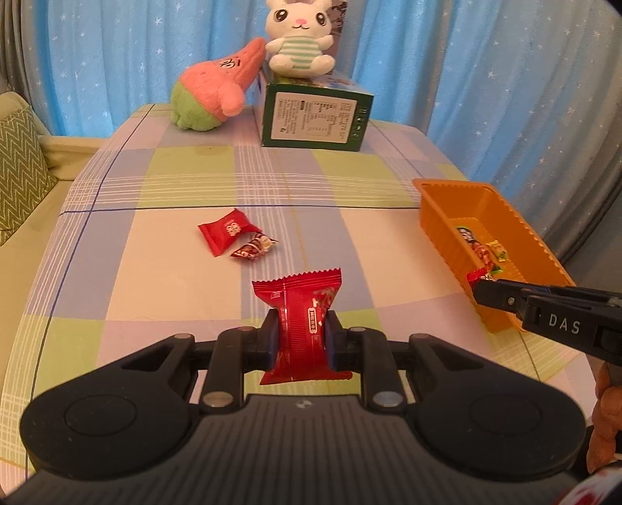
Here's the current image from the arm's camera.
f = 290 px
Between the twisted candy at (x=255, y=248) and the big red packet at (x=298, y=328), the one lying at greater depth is the twisted candy.
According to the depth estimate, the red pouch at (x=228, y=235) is 326 mm from the camera.
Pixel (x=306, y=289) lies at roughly 151 mm from the camera.
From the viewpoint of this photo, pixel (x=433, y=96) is 683 mm away.
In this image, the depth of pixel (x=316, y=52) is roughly 433 mm.
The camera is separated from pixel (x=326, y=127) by 514 mm.
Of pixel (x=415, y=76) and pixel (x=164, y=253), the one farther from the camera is pixel (x=415, y=76).
